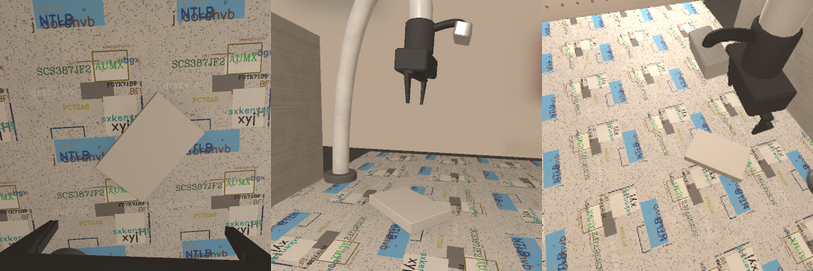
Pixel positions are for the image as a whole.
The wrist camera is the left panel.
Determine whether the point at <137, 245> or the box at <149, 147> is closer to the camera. The box at <149, 147>, by the look of it.
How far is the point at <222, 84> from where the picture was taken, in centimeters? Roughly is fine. The depth is 31 centimeters.
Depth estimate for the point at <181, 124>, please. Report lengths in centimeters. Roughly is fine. It's 31 centimeters away.
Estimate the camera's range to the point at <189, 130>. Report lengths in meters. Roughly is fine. It's roughly 0.31 meters from the lens.
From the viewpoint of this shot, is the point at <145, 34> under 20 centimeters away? no
